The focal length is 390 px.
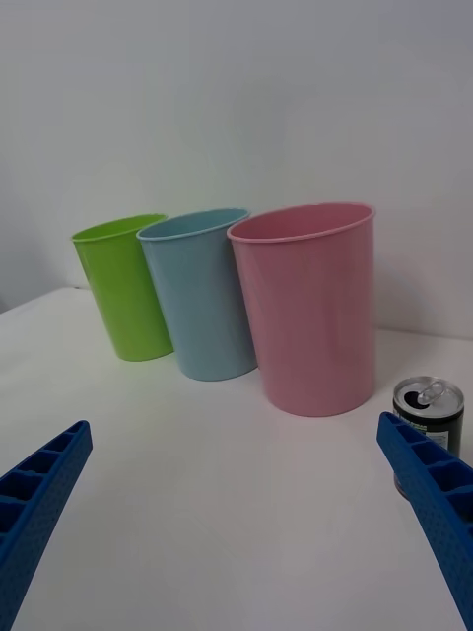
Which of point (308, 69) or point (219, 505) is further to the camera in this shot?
point (308, 69)

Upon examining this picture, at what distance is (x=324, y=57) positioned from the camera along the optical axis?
49.3cm

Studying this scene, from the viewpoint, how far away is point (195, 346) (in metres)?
0.557

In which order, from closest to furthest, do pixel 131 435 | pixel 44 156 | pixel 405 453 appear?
pixel 405 453 → pixel 131 435 → pixel 44 156

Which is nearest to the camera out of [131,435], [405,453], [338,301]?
[405,453]

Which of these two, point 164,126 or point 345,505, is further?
point 164,126

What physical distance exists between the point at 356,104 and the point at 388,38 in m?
0.073

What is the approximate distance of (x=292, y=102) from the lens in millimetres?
543

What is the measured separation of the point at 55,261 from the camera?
3.842 ft

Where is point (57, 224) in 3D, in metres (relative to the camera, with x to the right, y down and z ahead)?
(-0.483, -0.260, 1.064)

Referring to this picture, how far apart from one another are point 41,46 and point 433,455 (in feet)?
3.321

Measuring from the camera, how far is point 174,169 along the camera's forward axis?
0.725 m

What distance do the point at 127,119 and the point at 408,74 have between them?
51.0 centimetres

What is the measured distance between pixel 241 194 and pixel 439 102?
0.314 meters

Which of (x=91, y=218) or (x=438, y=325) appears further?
(x=91, y=218)

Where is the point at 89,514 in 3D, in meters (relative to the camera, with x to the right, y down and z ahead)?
(-0.146, 0.200, 0.392)

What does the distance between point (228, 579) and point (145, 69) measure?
75.1 centimetres

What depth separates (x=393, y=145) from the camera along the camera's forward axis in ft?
1.614

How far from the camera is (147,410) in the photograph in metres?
0.536

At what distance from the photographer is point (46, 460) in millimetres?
120

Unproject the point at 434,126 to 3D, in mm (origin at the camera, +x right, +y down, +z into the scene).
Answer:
(241, -230, 458)

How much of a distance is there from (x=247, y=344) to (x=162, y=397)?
0.478ft

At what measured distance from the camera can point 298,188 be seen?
0.596 metres
